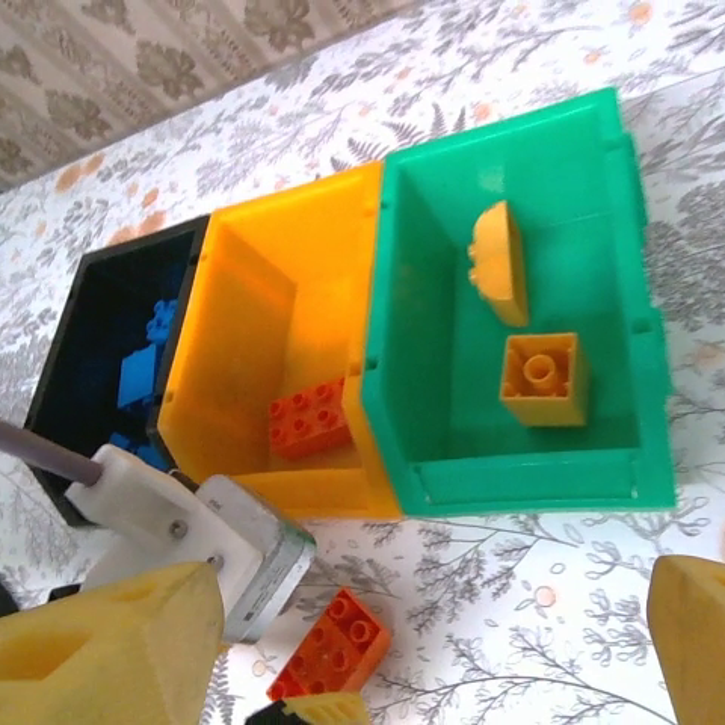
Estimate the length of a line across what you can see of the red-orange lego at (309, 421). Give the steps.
Physical size ~ 3.8 cm
Opposite edges: (300, 391), (319, 454)
Apparent size = sqrt((319 - 300)**2 + (454 - 391)**2) = 66 px
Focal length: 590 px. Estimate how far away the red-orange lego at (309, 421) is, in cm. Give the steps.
Depth = focal length * physical size / apparent size = 590 * 3.8 / 66 = 34.0 cm
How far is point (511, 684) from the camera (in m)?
0.257
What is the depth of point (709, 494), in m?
0.253
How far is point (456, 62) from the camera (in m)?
0.442
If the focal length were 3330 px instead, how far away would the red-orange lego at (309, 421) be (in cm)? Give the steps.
Depth = focal length * physical size / apparent size = 3330 * 3.8 / 66 = 191.7 cm
